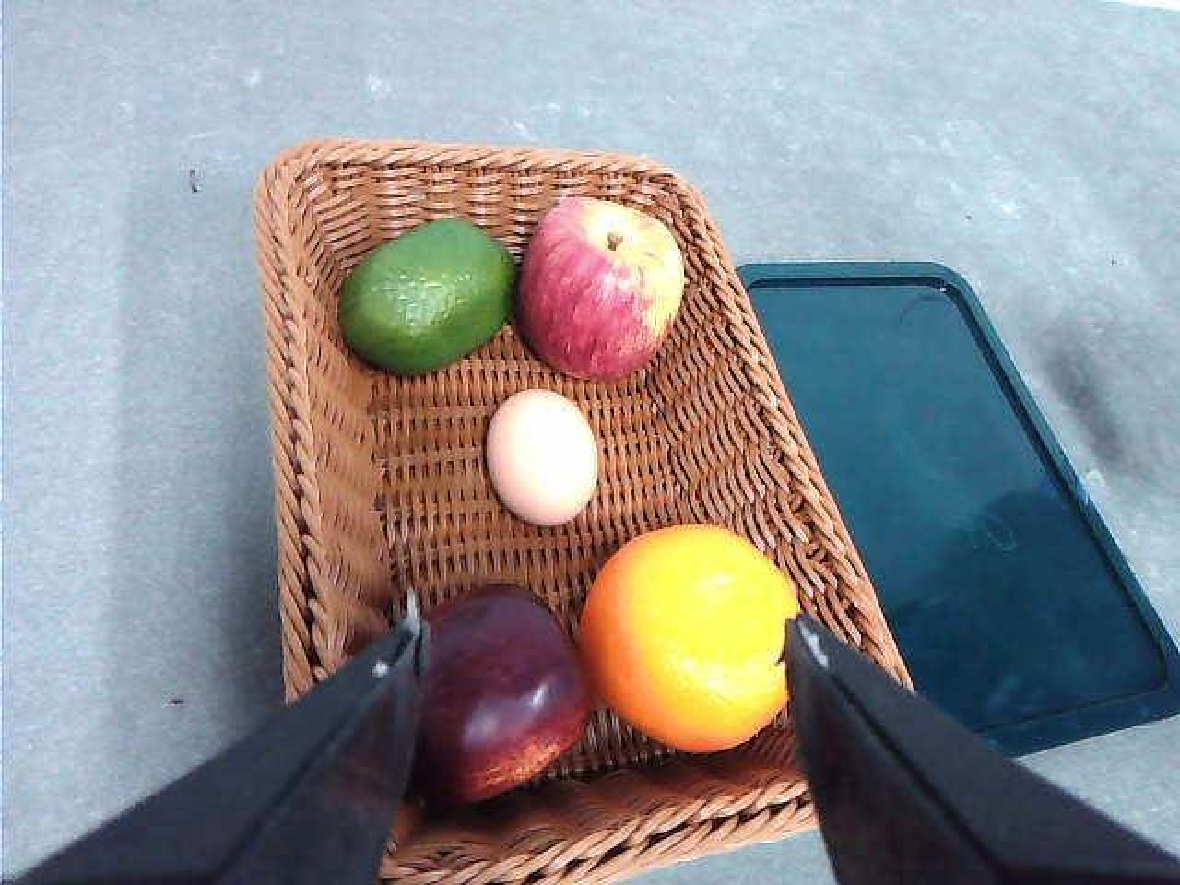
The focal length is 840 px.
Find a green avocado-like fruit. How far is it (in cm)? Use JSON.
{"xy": [428, 295], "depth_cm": 32.8}
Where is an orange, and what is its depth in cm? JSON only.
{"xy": [683, 631], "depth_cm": 27.2}
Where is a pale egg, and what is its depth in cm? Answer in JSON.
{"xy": [542, 447], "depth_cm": 32.1}
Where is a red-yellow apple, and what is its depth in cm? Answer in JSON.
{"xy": [603, 266], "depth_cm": 33.6}
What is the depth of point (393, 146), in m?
0.364
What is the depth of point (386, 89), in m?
0.480
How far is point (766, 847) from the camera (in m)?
0.311
